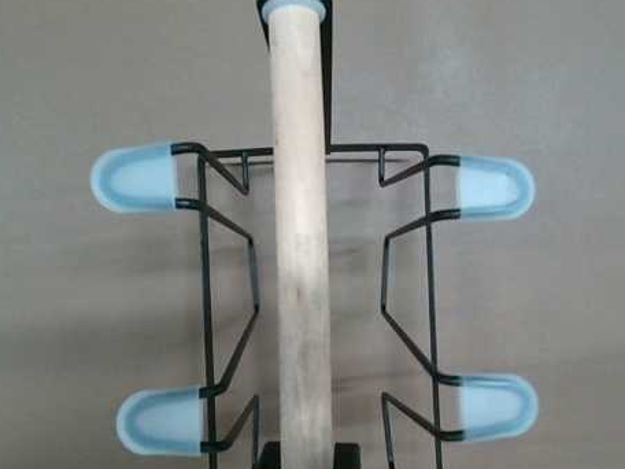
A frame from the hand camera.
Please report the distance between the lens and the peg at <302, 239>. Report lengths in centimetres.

About 13.8 cm from the camera.

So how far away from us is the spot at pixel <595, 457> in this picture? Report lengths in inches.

That's 13.3 in.

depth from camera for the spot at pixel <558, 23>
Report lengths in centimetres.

Maybe 33.4 cm.

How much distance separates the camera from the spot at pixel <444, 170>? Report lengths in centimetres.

Roughly 33.4 cm from the viewpoint.

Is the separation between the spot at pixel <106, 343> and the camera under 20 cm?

No

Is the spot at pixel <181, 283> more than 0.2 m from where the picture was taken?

Yes

